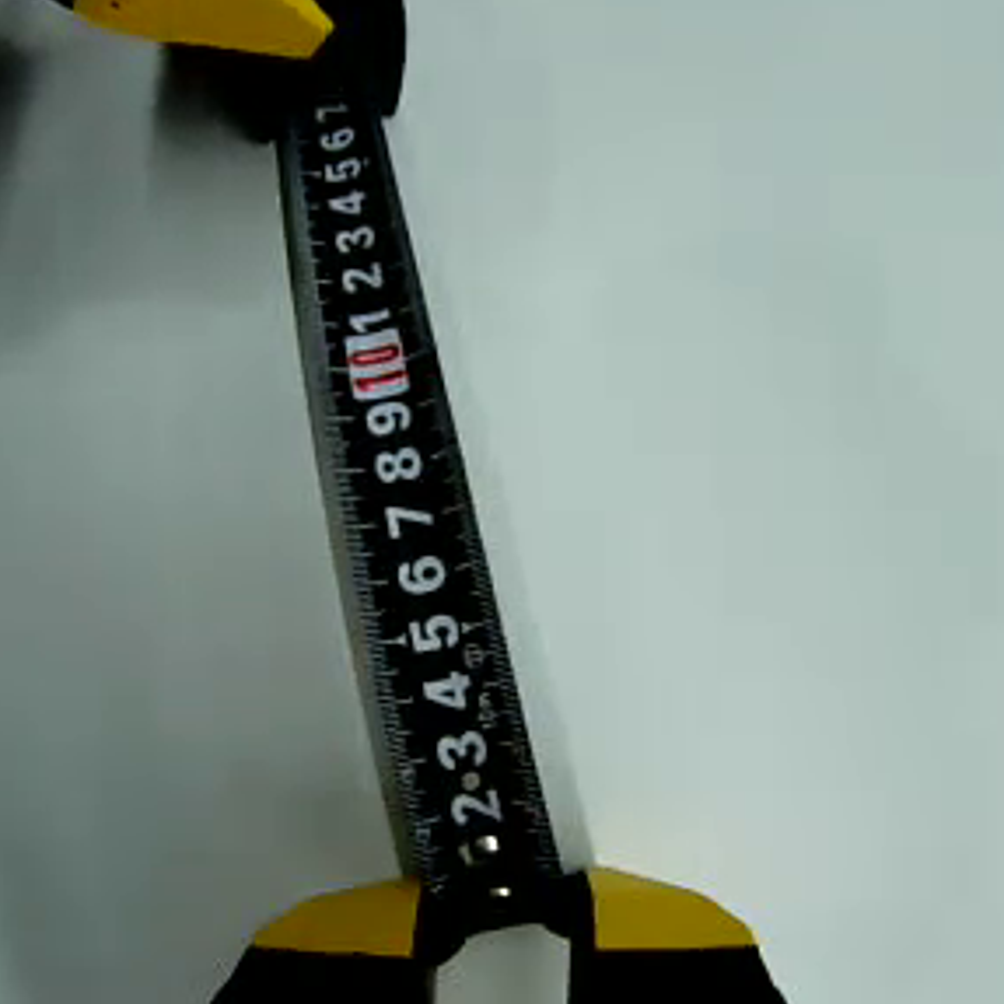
**what is distance of the black tape measure to the camera
Reply in plain English.**
It's 111 mm away.

**Jaw opening for the black tape measure? Reply in plain English.**
My estimate is 23 mm.

